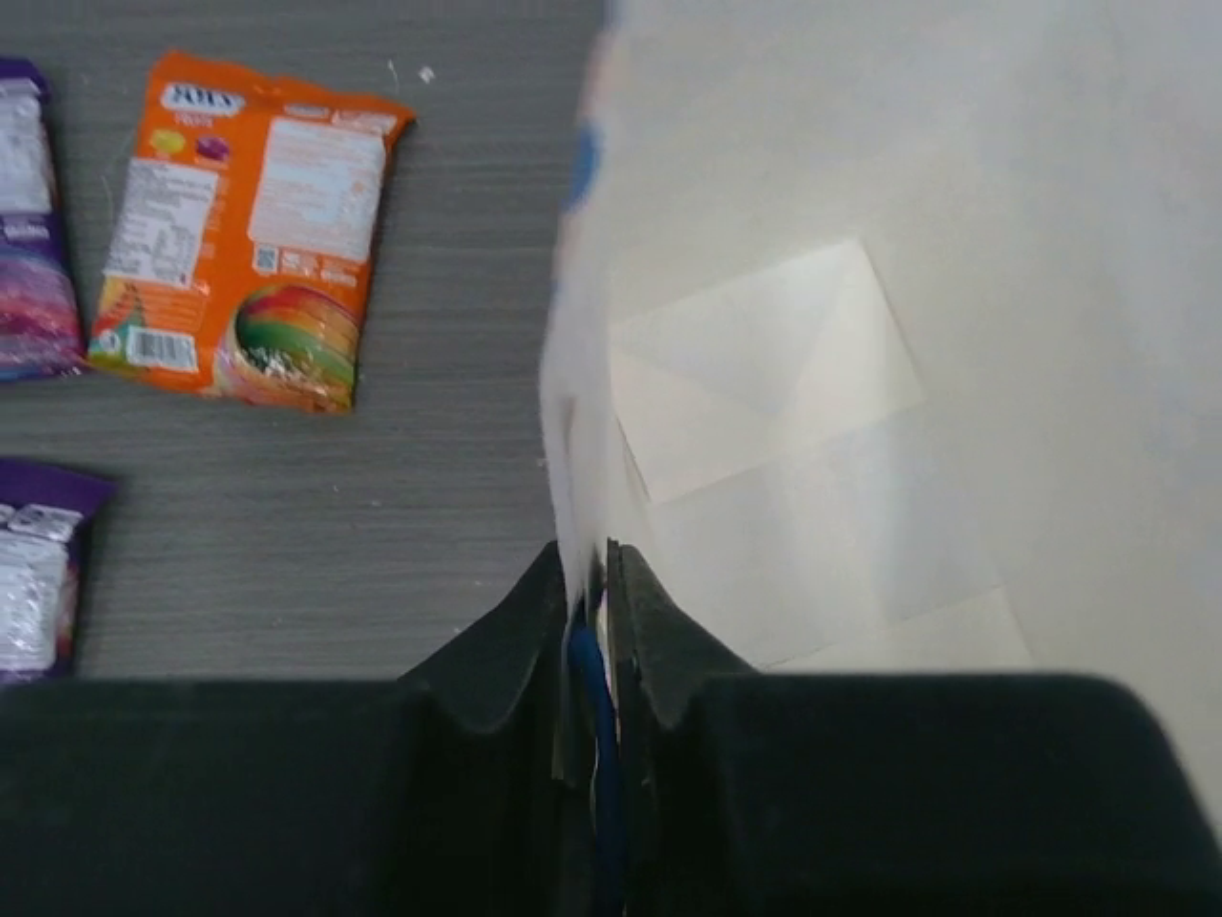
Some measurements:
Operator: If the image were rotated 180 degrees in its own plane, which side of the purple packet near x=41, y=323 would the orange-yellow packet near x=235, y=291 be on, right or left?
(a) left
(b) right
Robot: a
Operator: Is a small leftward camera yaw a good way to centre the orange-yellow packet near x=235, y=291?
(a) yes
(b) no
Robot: a
